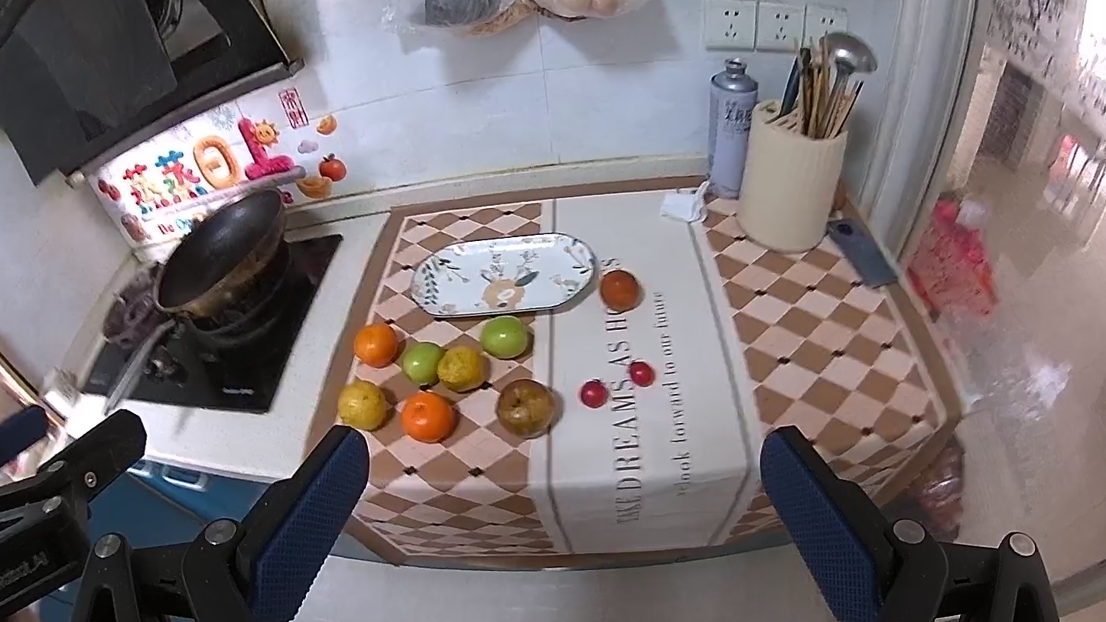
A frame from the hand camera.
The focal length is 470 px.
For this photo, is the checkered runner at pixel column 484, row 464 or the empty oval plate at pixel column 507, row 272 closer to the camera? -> The checkered runner.
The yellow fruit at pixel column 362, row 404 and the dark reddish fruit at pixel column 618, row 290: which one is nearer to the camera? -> The yellow fruit.
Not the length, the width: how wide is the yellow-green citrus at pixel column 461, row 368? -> 6.3cm.
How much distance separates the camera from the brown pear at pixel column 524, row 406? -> 50.8cm.
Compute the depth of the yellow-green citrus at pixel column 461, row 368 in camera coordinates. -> 56.5cm.
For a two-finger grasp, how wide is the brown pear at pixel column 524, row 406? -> 7.1cm.
